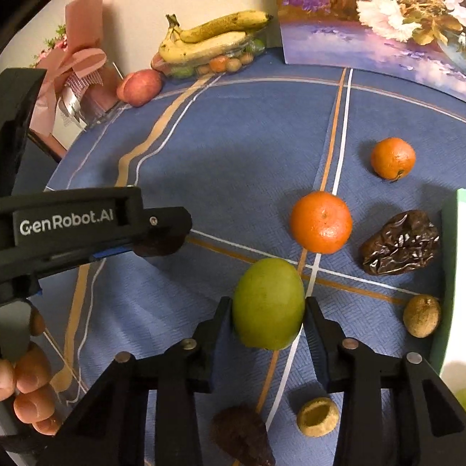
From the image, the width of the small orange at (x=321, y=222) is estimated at 4 centimetres.
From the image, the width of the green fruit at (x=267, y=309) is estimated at 4 centimetres.
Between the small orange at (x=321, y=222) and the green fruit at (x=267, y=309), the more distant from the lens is the small orange.
